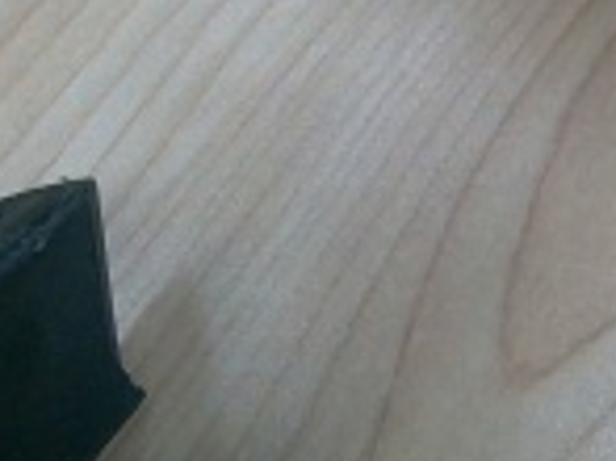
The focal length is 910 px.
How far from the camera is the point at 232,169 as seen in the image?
0.109 m

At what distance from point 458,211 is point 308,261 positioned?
1.8cm

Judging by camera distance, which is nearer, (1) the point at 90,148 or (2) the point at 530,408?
(2) the point at 530,408

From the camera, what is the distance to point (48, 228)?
0.077 meters

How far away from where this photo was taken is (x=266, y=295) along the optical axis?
10.2 cm

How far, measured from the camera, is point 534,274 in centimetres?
9.8

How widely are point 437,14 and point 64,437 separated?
0.213 ft

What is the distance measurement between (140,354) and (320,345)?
0.063 feet

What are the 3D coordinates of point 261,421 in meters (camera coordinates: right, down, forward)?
(-0.004, 0.020, 0.097)

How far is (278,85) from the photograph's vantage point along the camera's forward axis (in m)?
0.112

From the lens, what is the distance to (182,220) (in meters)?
0.107

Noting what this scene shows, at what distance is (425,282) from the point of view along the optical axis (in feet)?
0.326

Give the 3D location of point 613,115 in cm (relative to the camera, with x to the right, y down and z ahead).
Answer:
(3.6, -1.4, 10.3)

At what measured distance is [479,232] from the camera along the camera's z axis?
0.329ft

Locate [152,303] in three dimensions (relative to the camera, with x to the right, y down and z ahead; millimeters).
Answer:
(-16, 8, 104)

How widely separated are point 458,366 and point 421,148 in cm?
2.6

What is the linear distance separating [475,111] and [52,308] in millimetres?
53

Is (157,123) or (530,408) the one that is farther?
(157,123)

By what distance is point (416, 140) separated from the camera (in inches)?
4.18
